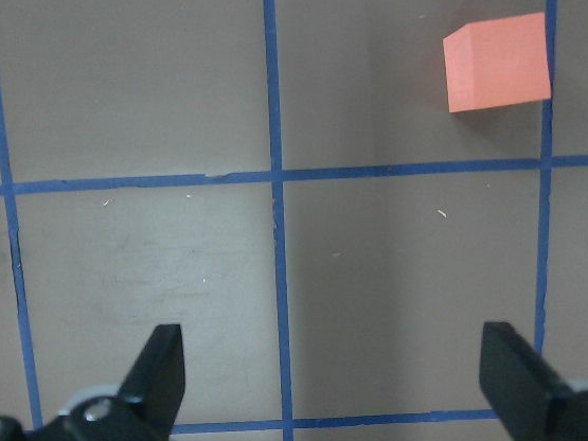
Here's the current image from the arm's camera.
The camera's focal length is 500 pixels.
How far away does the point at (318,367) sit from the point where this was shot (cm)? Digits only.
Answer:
47.1
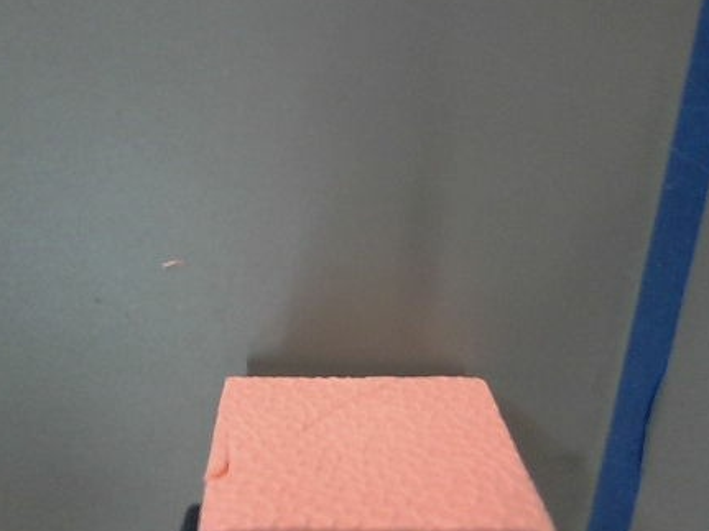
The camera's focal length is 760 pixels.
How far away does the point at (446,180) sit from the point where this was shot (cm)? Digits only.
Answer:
16.6
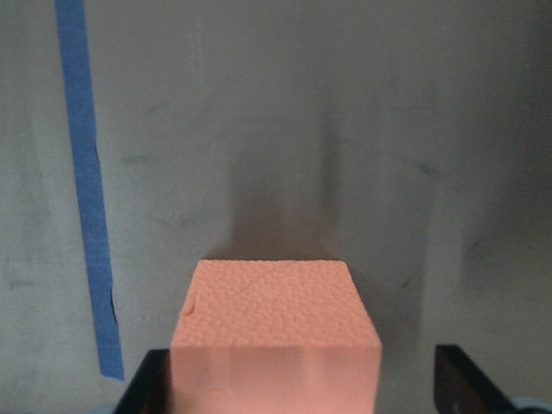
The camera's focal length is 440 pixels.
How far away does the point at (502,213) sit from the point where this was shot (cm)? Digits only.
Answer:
17.3
